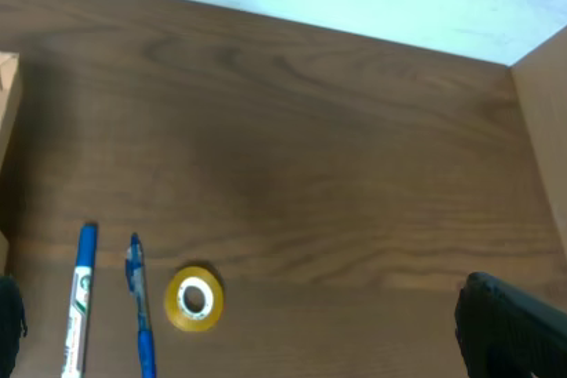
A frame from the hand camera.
[request] If the image centre were the origin and the x-axis pointed right, would the blue pen located at (134,253)'s x value be negative or positive?
[reply] negative
[request] Suppose the lens faces north horizontally: is the blue pen located at (134,253) more to the west or east of the image centre?
[reply] west
[request] Pushing the yellow tape roll located at (192,320) rightward: does that bring it nearer the image centre?
[reply] yes
